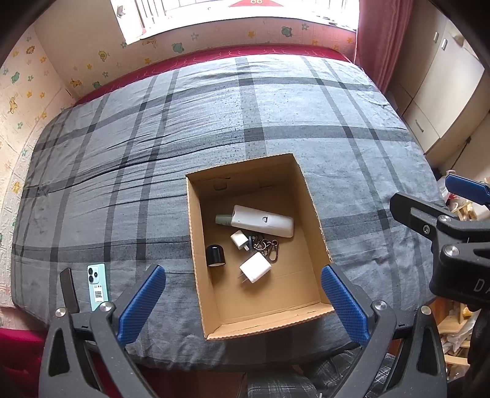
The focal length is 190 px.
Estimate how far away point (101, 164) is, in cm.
51.9
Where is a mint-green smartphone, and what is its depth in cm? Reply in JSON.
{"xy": [99, 287], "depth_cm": 36.0}
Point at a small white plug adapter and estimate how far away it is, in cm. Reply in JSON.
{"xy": [239, 239], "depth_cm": 37.3}
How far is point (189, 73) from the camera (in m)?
0.65
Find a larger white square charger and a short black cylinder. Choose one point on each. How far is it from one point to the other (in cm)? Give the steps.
Larger white square charger: at (255, 267), depth ~ 34.8 cm
Short black cylinder: at (215, 256), depth ~ 35.6 cm
Difference across the image ~ 7.9 cm
Depth difference = 35.6 - 34.8 = 0.8 cm
Straight-line distance = sqrt(difference across the image**2 + depth difference**2) = sqrt(7.9**2 + 0.8**2) = 7.9 cm
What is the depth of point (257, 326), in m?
0.25
